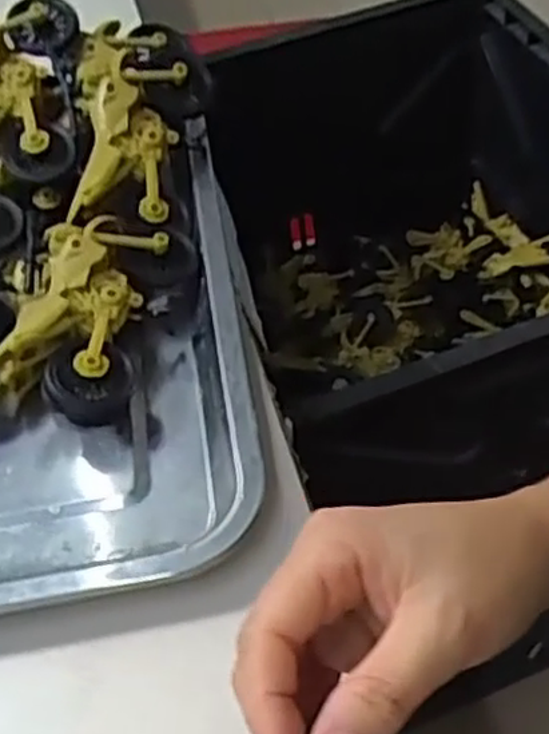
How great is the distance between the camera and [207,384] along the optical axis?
15.97 inches

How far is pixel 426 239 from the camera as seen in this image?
0.917 meters

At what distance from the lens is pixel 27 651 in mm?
327

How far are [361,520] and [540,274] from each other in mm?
674

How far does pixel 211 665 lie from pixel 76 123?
0.303 m

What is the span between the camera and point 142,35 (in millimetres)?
551

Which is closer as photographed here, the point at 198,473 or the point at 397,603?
the point at 397,603

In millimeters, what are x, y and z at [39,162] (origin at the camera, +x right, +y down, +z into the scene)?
(-119, -99, 483)

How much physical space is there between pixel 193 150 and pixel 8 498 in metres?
0.222

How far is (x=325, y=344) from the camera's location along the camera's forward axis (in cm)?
87.9

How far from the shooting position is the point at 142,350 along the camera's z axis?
1.469ft

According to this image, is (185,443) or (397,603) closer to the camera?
(397,603)

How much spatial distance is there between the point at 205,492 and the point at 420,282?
535mm

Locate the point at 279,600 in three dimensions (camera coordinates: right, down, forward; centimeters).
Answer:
(0.1, 6.3, 22.1)

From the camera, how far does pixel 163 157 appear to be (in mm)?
483

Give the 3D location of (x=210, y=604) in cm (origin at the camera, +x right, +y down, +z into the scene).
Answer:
(-2.6, 9.6, 32.9)

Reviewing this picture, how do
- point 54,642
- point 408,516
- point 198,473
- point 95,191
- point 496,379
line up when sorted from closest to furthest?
1. point 408,516
2. point 54,642
3. point 198,473
4. point 95,191
5. point 496,379

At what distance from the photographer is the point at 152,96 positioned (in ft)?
1.653

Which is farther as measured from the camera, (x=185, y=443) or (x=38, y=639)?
(x=185, y=443)

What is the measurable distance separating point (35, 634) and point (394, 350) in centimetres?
52.9

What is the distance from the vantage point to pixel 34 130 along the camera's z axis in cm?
48.0

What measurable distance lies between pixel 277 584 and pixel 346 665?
29 mm

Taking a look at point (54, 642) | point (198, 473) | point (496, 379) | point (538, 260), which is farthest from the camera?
point (538, 260)
